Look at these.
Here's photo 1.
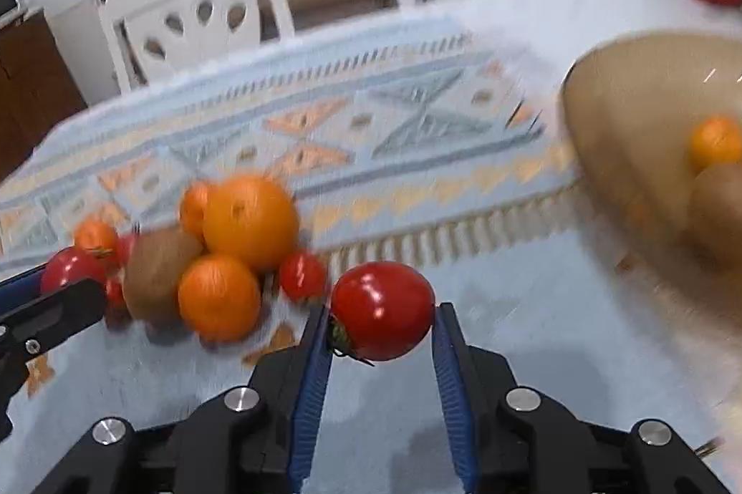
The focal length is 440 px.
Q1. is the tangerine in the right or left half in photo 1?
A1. Left.

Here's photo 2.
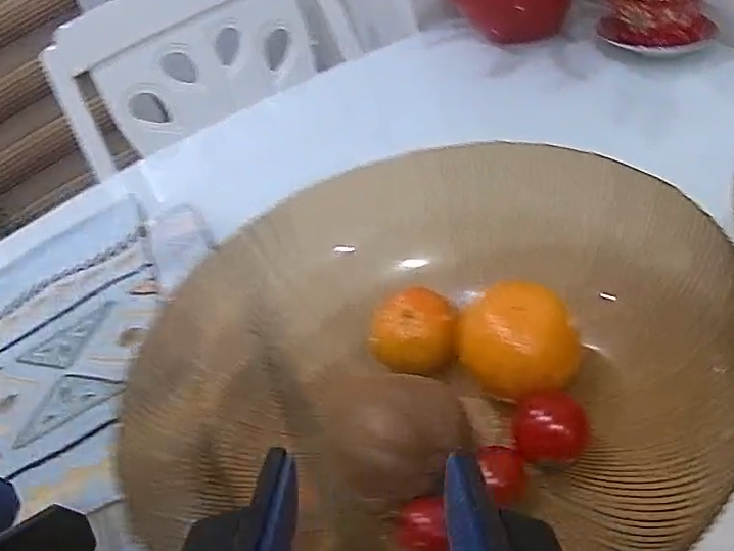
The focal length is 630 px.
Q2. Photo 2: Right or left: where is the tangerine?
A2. Right.

